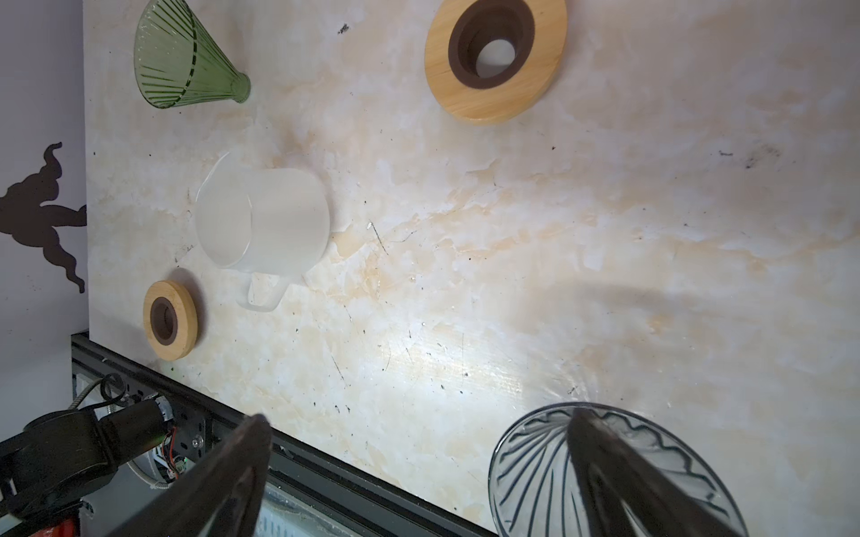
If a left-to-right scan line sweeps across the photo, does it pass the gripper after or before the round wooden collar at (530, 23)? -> before
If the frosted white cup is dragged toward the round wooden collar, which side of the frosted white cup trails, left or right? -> left
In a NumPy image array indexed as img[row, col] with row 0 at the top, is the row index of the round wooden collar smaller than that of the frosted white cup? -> yes
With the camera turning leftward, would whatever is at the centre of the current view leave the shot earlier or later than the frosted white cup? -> earlier
